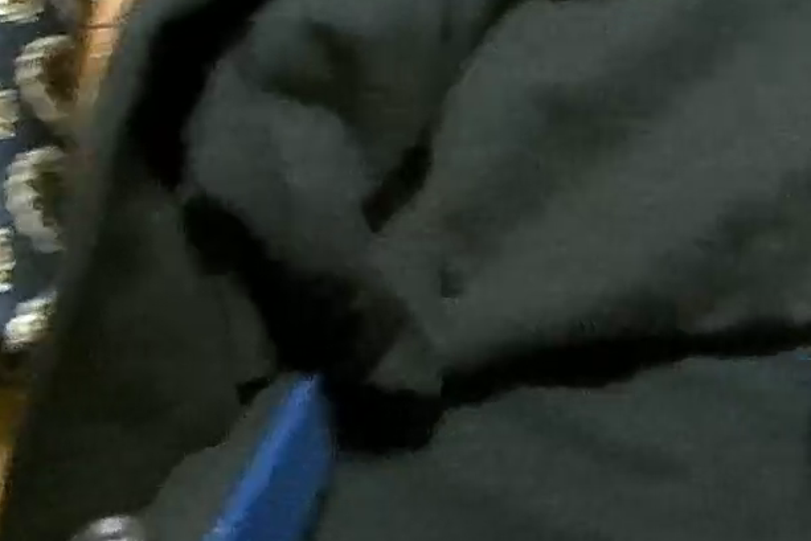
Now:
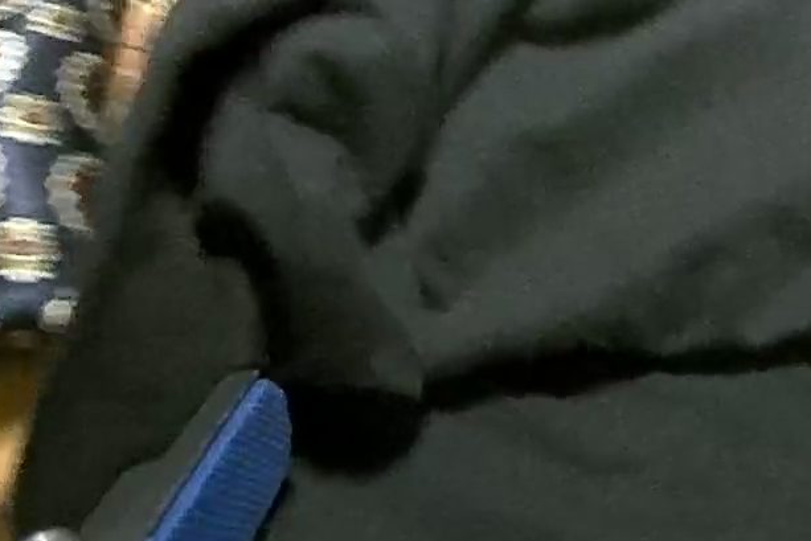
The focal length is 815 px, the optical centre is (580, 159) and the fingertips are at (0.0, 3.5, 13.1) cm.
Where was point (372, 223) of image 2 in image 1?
[378, 204]
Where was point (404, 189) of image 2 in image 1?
[412, 164]
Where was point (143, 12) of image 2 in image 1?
out of view
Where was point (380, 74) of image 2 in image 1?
[381, 39]
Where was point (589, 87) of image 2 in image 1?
[607, 45]
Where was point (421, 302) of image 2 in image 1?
[436, 288]
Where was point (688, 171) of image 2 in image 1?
[718, 132]
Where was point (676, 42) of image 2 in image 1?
out of view
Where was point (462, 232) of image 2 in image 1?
[477, 208]
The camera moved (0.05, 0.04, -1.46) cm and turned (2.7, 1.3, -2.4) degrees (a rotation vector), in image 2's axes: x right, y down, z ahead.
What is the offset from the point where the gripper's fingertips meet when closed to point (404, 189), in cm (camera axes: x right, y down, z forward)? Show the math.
Match in image 1: (412, 164)
Lens distortion: too large to triangulate
Depth by eye ≈ 14.7 cm
Right of the camera = (x - centre x) * depth / focal length = (404 - 580) * 14.7 / 815 = -3.2 cm
Down from the camera = (y - centre y) * depth / focal length = (189 - 159) * 14.7 / 815 = 0.5 cm
From the fingertips = (right, down, depth) - fingertips = (-3.2, 0.5, 14.7) - (0.0, 3.5, 13.1) = (-3.2, -3.0, 1.6) cm
Between the fingers? no
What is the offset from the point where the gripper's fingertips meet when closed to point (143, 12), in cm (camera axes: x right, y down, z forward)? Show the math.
Match in image 1: out of view, so can't triangulate
Depth by eye ≈ 13.9 cm
Right of the camera ≈ -8.4 cm
Down from the camera ≈ -2.8 cm
From the fingertips = (right, down, depth) - fingertips = (-8.4, -2.8, 13.9) - (0.0, 3.5, 13.1) = (-8.4, -6.3, 0.8) cm
Between the fingers? no
